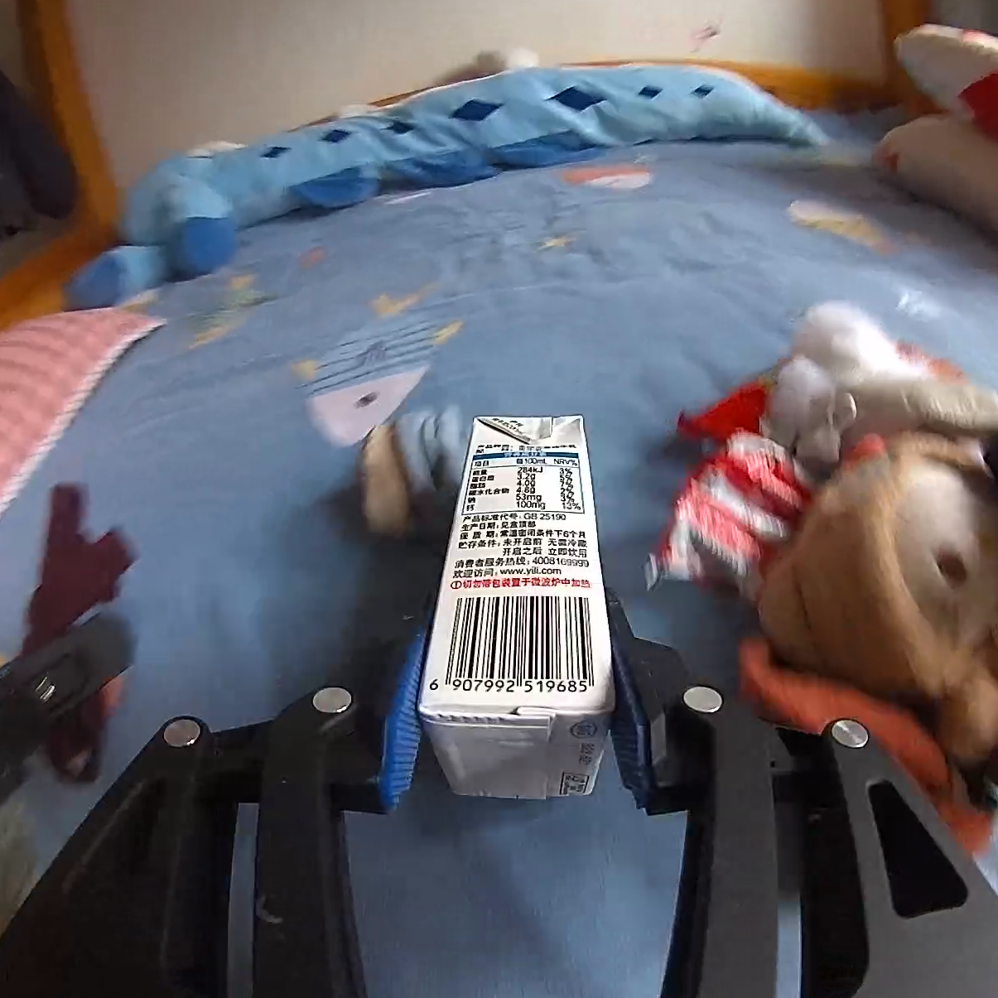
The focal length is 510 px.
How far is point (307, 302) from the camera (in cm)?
47.7
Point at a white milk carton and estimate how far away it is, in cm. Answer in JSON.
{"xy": [514, 686], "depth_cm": 8.8}
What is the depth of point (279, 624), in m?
0.188
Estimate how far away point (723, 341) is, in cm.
27.9
